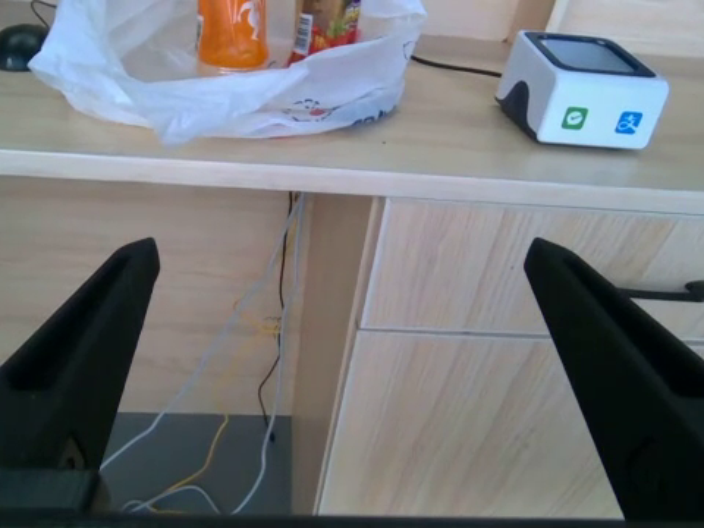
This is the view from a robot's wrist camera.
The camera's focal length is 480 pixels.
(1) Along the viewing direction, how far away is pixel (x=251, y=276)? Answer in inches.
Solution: 37.5 in, roughly.
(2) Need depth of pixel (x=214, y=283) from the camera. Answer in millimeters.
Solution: I'd estimate 962 mm.
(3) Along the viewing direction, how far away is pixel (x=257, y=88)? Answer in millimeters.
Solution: Roughly 308 mm from the viewpoint.
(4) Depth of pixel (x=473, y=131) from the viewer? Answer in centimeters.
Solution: Looks like 42.1 cm.
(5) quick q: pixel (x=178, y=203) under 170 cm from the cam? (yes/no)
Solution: yes
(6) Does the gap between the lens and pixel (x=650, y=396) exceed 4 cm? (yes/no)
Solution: yes
